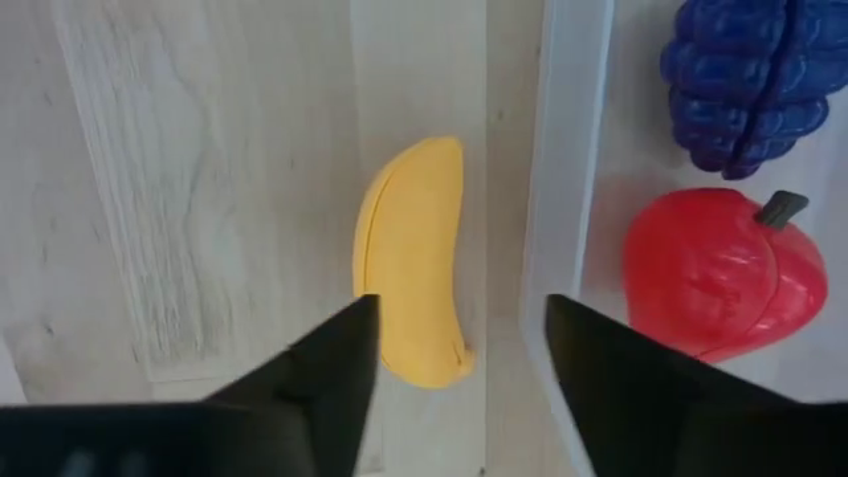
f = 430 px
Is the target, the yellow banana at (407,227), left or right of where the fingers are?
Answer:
left
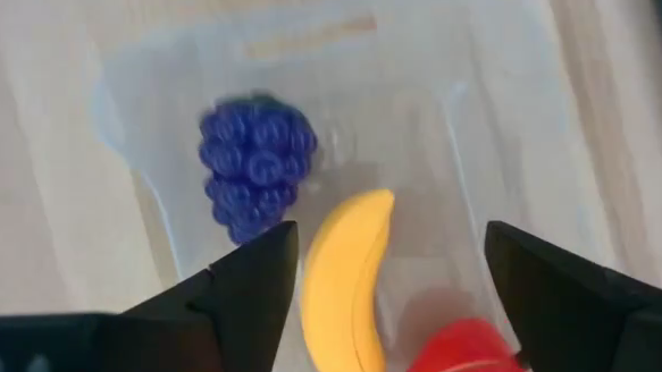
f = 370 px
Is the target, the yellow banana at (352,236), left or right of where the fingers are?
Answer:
left
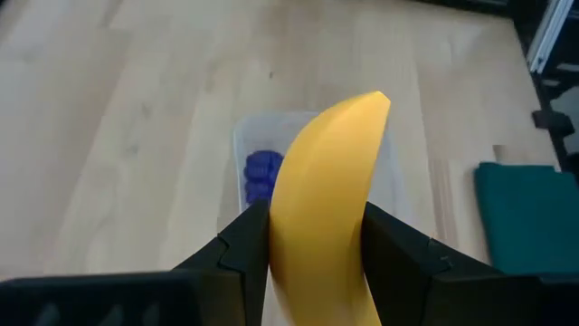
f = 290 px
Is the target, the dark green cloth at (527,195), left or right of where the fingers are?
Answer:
right
